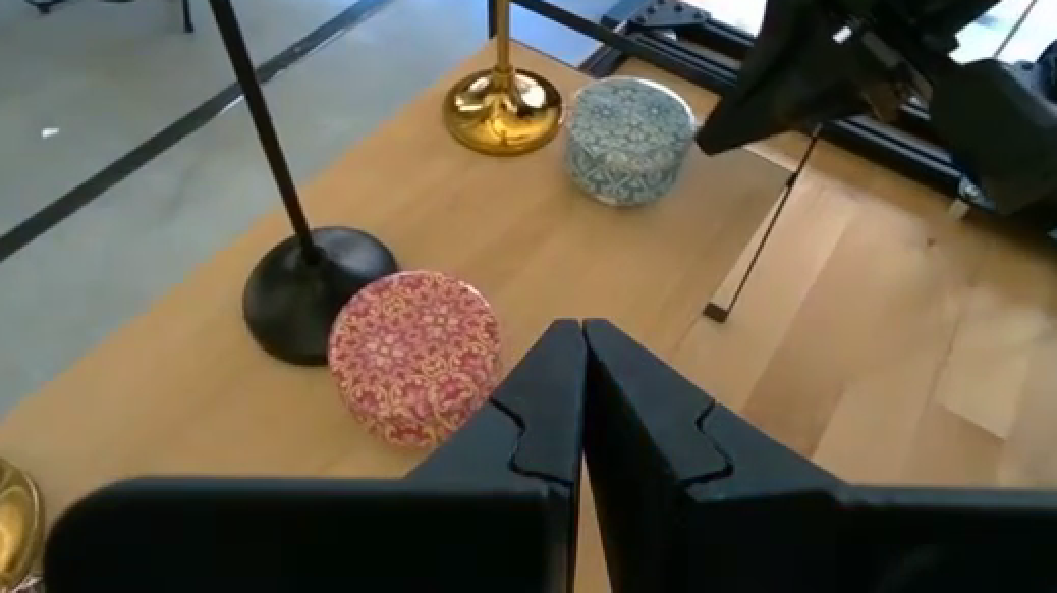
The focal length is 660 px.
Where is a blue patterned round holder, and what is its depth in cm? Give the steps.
Pixel: (628, 121)
Endpoints: (570, 122), (684, 160)
Size in the image = √((684 - 570)² + (160 - 122)²) = 120 px
Actual size ≈ 5.5 cm
Distance = focal length · actual size / size in the image = 660 · 5.5 / 120 = 30.2 cm
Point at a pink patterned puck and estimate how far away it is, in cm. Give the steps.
Pixel: (416, 331)
Endpoints: (353, 415), (476, 292)
Size in the image = √((476 - 353)² + (415 - 292)²) = 174 px
Actual size ≈ 6.1 cm
Distance = focal length · actual size / size in the image = 660 · 6.1 / 174 = 23.1 cm
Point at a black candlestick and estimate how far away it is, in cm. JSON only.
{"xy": [330, 259], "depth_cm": 27.5}
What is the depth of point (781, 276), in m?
0.478
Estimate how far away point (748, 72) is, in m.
0.289
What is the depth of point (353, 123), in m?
1.762
